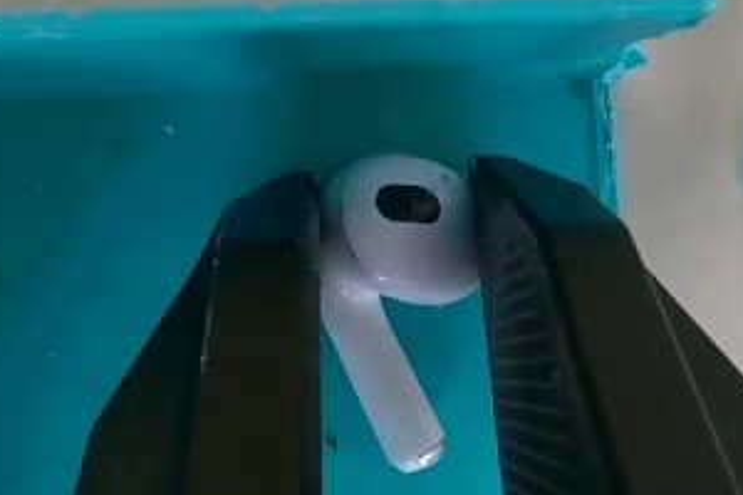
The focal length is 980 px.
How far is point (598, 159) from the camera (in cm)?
11.0
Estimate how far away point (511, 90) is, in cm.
11.1
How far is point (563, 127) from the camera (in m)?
0.11
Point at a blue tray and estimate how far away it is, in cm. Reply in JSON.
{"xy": [8, 186], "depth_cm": 10.5}
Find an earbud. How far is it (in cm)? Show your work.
Position in the image: (395, 211)
Edge pixels: (399, 157), (399, 469)
Size in the image = 469 - 157 = 312 px
Real size ≈ 3.1 cm
Distance from the camera = focal length × real size / size in the image = 980 × 3.1 / 312 = 9.7 cm
